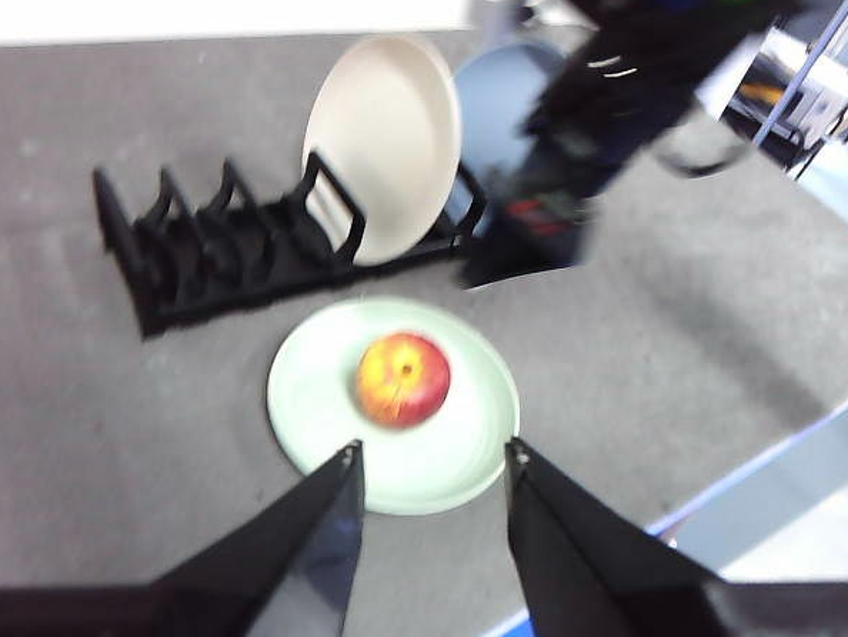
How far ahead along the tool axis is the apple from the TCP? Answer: Close to 316 mm.
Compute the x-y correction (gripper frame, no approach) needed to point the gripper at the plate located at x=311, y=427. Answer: It's 95 mm to the left and 174 mm down in the gripper's frame.
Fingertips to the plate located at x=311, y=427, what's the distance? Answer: It measures 381 mm.
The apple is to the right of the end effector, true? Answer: no
